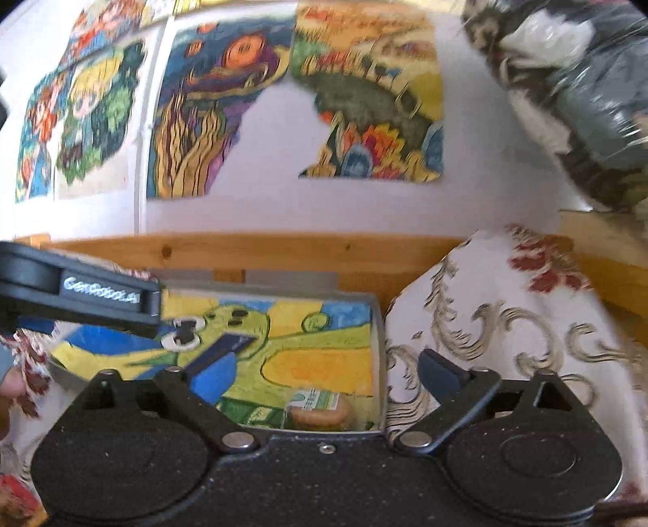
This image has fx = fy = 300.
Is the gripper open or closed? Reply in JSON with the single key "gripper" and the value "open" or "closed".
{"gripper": "open"}
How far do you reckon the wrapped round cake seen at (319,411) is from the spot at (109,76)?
about 76.5 cm
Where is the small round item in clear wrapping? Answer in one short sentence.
It is on the tray-like object with the green cartoon character.
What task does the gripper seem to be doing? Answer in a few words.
Picking up or placing a wrapped snack
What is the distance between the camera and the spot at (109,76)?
about 42.5 cm
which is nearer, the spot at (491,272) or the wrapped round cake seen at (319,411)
the wrapped round cake seen at (319,411)
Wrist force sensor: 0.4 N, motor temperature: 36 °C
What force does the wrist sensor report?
0.4 N
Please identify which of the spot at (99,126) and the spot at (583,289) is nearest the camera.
the spot at (583,289)
